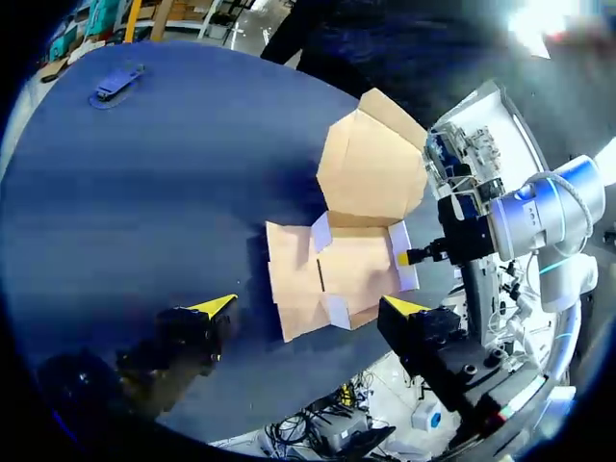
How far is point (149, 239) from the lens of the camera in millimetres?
158

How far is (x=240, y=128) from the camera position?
266mm

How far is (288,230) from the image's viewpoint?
256mm

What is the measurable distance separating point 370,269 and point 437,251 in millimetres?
116

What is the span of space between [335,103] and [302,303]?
1.580 ft

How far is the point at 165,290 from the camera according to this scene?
153 mm

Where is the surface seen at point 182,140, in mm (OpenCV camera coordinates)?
(-164, -111, 208)

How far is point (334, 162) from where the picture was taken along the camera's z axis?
229 millimetres

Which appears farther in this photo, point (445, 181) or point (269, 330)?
point (445, 181)

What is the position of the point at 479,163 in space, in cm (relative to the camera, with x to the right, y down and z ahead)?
(370.6, -137.2, 311.5)

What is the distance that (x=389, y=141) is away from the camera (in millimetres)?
263

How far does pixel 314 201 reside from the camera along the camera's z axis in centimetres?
30.1

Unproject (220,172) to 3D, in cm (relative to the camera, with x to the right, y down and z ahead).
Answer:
(-11.0, -6.6, 22.9)

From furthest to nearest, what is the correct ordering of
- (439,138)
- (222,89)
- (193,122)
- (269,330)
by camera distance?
(439,138), (222,89), (193,122), (269,330)

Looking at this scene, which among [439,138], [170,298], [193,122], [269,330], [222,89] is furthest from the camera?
[439,138]

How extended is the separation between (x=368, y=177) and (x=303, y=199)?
0.317 ft

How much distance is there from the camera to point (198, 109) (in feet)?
0.766

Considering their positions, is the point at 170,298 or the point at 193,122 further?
the point at 193,122

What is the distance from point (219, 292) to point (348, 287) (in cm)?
17.9

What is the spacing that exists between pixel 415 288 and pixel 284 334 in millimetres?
258

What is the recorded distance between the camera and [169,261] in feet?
0.542

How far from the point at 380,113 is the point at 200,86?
0.293 m
